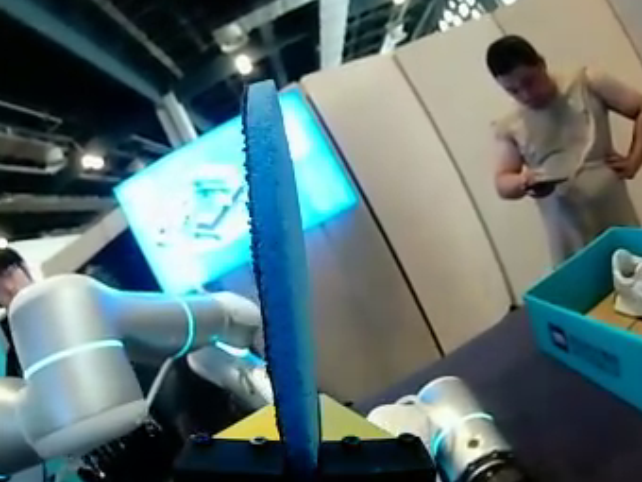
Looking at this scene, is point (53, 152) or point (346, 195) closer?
point (346, 195)

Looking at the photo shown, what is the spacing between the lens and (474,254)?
2.210 metres

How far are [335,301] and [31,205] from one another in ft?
16.801

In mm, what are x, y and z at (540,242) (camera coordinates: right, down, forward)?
(1411, 4, 2276)

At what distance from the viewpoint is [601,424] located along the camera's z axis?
1.478 feet

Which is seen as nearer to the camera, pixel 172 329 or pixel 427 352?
pixel 172 329

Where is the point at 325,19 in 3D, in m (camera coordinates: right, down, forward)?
(0.089, -3.093, 4.961)

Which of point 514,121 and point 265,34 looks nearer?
point 514,121

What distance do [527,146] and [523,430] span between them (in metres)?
0.996

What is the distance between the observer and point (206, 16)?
4.571 meters

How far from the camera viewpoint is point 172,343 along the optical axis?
521 millimetres

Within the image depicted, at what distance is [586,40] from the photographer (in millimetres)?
1848

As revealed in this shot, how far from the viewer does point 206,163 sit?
1.825m

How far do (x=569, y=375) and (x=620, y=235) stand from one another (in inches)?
13.51

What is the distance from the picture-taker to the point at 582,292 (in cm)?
73.7

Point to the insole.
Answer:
[284, 280]

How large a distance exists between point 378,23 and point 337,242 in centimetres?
514.2

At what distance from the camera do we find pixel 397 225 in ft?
6.690
